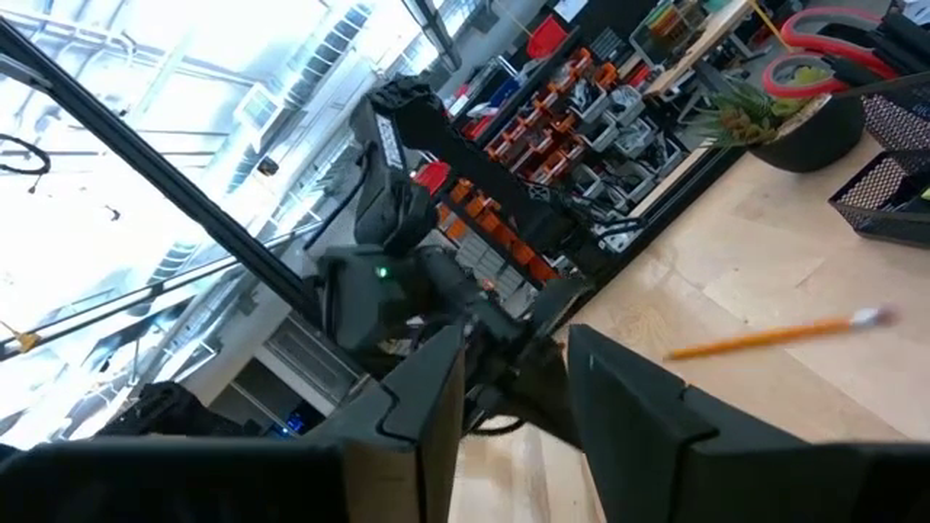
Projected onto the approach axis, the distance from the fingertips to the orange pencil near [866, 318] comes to 7 inches.
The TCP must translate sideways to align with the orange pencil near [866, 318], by 10 inches right.
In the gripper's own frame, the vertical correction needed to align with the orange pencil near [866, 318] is 3 inches down.
